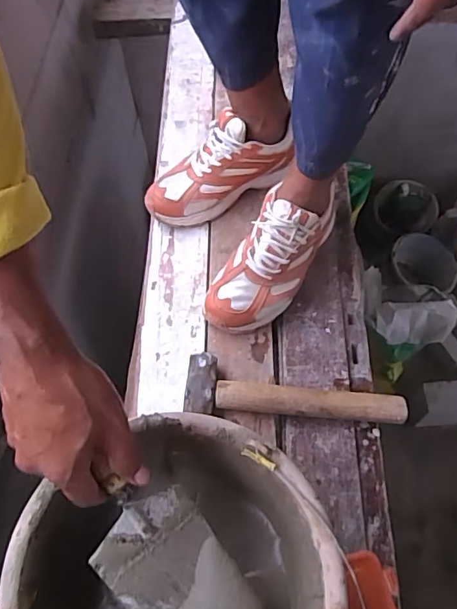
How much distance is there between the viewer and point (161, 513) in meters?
0.450

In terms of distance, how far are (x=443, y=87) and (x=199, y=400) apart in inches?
61.68

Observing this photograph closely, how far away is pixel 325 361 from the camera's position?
0.717 m

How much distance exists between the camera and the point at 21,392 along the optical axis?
34.2 centimetres

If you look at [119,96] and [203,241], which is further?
[119,96]

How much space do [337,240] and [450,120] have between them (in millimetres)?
1527

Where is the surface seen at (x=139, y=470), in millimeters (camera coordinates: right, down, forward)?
(-70, 130, 398)

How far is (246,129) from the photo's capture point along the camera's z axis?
0.744 m

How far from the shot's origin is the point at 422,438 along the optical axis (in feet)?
5.967

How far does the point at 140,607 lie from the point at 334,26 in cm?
52.9

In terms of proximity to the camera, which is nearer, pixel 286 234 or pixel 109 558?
pixel 109 558

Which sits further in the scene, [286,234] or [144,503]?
[286,234]

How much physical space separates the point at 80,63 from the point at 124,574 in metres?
1.144

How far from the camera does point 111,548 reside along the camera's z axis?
42.9 centimetres

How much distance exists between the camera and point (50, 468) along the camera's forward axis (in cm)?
35.2

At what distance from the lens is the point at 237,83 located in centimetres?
68.1

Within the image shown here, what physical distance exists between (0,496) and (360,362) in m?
0.639

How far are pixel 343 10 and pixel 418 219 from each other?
1702 mm

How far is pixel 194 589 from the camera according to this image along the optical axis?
43.0 cm

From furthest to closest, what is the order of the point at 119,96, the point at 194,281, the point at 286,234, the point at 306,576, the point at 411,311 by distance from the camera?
the point at 119,96
the point at 411,311
the point at 194,281
the point at 286,234
the point at 306,576

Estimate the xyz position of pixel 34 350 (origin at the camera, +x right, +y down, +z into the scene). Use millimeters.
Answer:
(-125, 29, 327)

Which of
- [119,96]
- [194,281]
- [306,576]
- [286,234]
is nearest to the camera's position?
[306,576]

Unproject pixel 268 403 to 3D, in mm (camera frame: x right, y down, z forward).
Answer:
(52, 130, 662)
